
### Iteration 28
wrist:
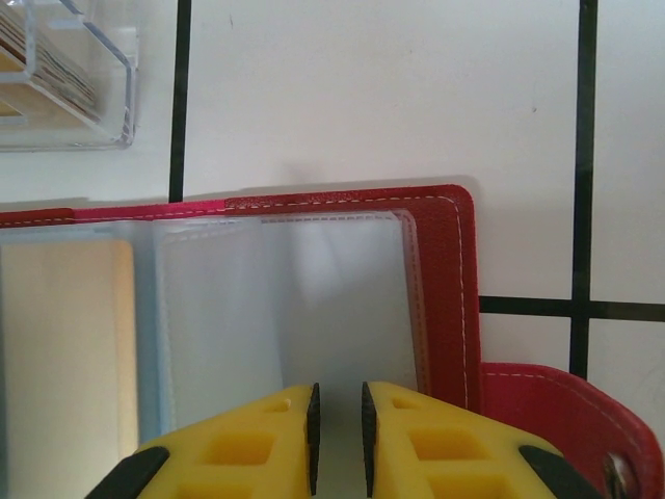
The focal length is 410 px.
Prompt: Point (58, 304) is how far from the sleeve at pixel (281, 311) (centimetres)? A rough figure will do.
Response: 5 centimeters.

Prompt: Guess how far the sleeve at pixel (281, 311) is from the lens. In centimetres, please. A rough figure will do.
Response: 9 centimeters.


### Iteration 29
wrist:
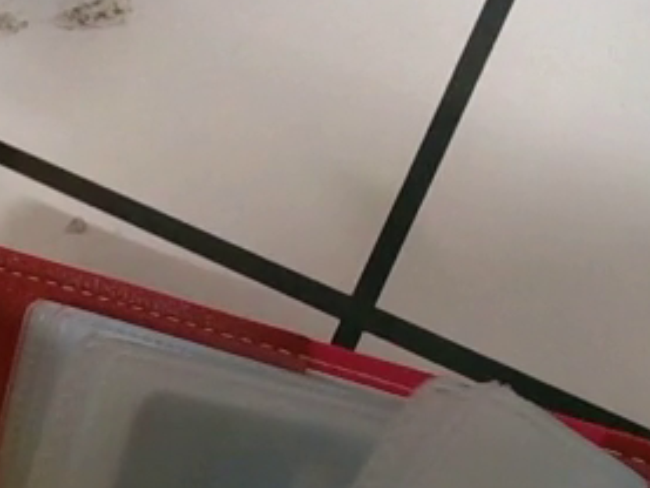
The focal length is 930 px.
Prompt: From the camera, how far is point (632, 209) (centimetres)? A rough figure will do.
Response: 14 centimeters.

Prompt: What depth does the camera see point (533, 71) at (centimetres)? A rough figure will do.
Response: 14 centimeters.

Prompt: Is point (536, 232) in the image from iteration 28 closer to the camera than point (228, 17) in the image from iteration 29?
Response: Yes.

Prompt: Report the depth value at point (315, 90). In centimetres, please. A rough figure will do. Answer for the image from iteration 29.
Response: 15 centimeters.

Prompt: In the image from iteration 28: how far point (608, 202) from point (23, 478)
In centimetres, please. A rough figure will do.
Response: 15 centimeters.

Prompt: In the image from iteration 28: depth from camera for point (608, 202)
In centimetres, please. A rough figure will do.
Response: 9 centimeters.

